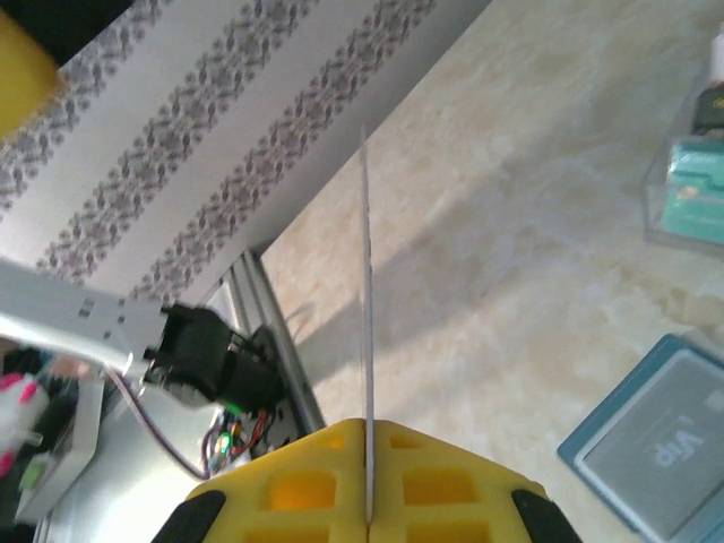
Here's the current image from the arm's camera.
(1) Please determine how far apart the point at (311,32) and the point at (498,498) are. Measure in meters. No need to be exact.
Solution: 0.70m.
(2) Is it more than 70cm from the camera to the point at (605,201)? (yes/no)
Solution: No.
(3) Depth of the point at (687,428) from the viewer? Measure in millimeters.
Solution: 238mm.
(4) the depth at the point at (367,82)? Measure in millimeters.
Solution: 705mm.
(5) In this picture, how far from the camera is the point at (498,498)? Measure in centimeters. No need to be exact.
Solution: 6cm.
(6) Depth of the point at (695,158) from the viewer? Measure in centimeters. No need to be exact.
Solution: 27cm.
